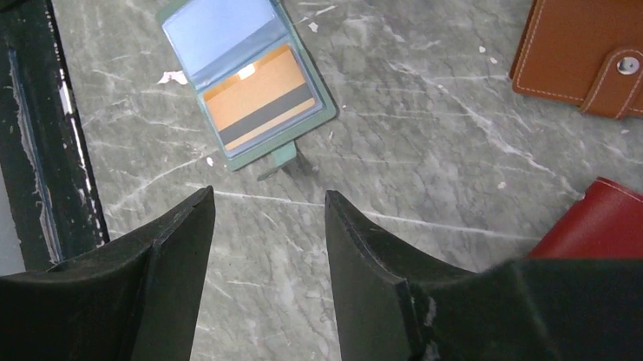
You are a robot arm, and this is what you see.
Input: Which way should the gripper drift, left or right, to bump into the brown wallet at pixel (577, 63)?
Output: Right.
Input: If the robot must leave behind whichever item appears nearer the top of the photo, which of the red wallet at pixel (598, 230) or the brown wallet at pixel (577, 63) does it take?
Output: The red wallet.
Input: If a cloth were dragged sideways across the view toward the left, which would be the final one it met, the tan credit card at pixel (263, 95) or the red wallet at pixel (598, 230)?
Output: The tan credit card.
Input: As the camera sees it, are both 'the gripper isn't right of the red wallet at pixel (598, 230)' and 'the red wallet at pixel (598, 230) isn't left of the gripper' true?
Output: Yes.
Input: If you cropped inward from the left edge of this photo, which would be cut off first, the brown wallet at pixel (577, 63) or the tan credit card at pixel (263, 95)?
Output: The tan credit card.
